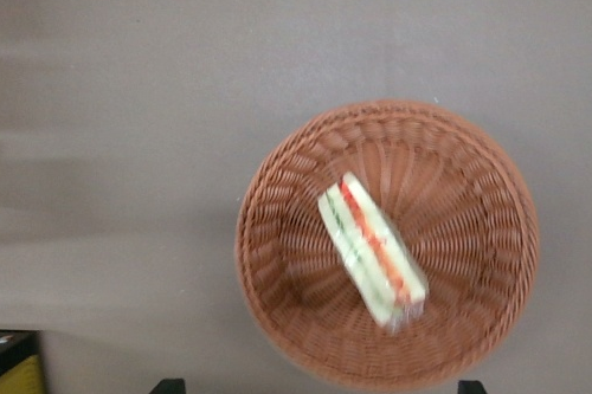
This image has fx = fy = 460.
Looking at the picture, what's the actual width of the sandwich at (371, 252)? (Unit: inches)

I'd put it at 2.1 in.

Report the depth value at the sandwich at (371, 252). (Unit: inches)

15.9 in from the camera.

